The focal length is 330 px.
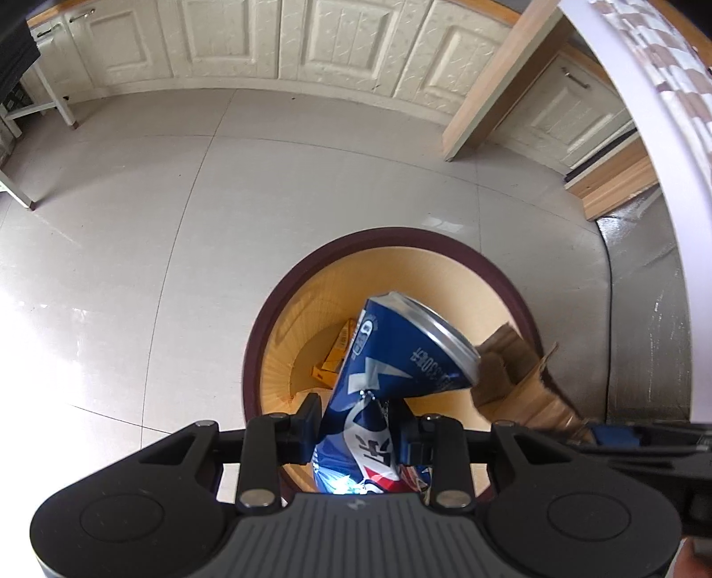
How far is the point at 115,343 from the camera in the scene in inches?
25.04

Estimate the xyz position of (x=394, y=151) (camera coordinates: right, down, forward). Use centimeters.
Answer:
(11.3, -49.3, 85.1)

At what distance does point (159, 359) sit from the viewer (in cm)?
65.4

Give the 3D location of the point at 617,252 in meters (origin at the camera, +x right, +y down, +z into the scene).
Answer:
(0.935, -0.258, 0.889)

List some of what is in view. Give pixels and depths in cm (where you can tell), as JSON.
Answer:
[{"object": "orange-yellow wrapper", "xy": [334, 355]}, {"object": "pale tiled floor", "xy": [177, 200], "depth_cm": 71.7}, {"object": "crushed blue soda can", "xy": [392, 355], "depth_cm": 10.9}, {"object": "cardboard", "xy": [516, 378]}, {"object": "wooden post", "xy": [498, 89], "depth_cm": 58.2}]

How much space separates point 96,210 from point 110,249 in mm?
147

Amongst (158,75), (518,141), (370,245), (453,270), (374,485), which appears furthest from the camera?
(518,141)

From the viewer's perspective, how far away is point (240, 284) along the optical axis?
715 millimetres

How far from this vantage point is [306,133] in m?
0.811

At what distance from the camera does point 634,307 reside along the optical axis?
807mm

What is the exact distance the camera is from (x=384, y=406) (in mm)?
114

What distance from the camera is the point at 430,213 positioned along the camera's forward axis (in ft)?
2.746

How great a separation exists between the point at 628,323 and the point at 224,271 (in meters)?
1.223

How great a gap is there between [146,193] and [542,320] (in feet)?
3.787

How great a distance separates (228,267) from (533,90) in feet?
3.103

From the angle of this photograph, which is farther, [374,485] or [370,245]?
[370,245]

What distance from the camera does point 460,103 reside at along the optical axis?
79.1 centimetres

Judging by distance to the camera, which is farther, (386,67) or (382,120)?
(382,120)
